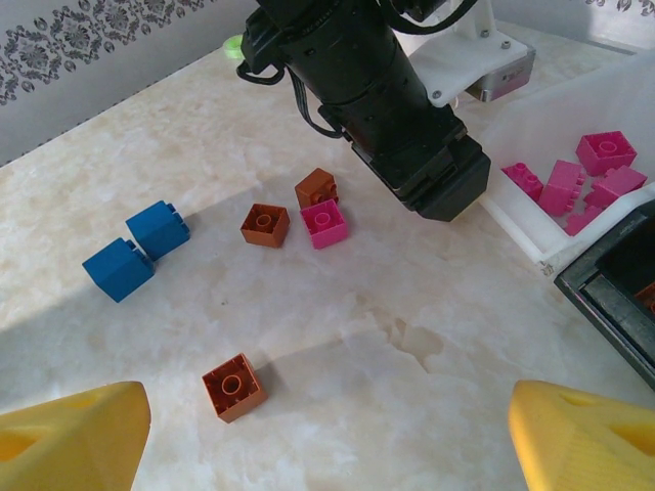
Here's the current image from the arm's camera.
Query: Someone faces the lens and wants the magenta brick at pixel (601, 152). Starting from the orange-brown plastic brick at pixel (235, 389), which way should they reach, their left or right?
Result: Left.
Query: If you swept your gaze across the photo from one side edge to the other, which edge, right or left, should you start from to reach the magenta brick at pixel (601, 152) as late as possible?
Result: Left.
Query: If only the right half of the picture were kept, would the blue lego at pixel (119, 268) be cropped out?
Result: Yes.
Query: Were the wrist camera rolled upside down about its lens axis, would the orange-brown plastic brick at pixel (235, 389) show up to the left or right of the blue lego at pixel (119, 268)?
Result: Left.
